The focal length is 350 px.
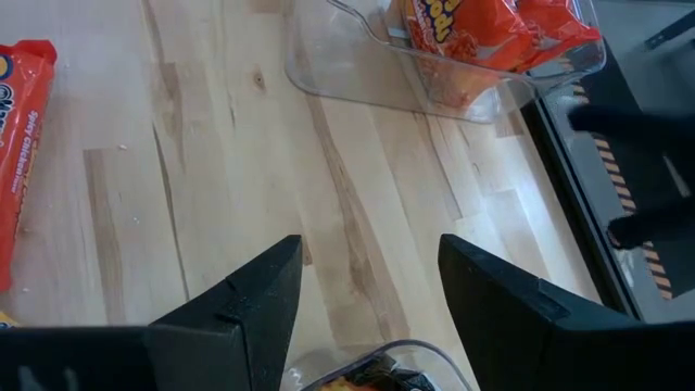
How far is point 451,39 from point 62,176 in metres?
0.297

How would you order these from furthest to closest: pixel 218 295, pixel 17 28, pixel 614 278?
pixel 614 278
pixel 17 28
pixel 218 295

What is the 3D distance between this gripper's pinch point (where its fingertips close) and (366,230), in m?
0.173

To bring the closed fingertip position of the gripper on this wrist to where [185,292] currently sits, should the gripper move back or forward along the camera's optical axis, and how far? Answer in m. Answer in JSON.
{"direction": "forward", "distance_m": 0.116}

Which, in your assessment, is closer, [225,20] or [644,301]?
[225,20]

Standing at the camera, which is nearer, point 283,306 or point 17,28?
point 283,306

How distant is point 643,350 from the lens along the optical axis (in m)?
0.043

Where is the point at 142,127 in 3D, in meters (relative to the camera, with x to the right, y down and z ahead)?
(-0.142, -0.047, 0.247)

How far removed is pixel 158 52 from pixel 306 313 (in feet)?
0.733

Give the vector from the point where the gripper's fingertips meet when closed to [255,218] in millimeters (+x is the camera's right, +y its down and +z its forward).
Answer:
(-75, -1, 146)

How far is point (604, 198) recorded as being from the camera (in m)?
0.372

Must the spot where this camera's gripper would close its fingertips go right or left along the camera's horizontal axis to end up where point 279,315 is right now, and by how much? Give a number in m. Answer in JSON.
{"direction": "left", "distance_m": 0.026}

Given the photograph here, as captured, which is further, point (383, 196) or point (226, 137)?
point (383, 196)

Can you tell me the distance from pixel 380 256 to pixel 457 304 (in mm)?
188

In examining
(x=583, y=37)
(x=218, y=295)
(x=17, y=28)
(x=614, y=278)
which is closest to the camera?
(x=218, y=295)

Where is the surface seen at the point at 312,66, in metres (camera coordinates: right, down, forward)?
(-0.029, -0.113, 0.312)

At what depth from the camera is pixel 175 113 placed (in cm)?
25.8

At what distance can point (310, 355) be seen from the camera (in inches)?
9.43

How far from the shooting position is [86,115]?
0.777 feet

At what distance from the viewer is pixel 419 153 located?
0.324m

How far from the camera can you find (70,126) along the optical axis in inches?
9.09

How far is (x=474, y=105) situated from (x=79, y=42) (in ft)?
1.060

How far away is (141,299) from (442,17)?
30.4 centimetres

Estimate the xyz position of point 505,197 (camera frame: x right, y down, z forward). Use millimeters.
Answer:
(156, 2, 344)

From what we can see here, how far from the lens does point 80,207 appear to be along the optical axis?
0.219 m

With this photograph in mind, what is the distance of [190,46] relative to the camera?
0.278m

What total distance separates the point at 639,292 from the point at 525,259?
13.2 centimetres
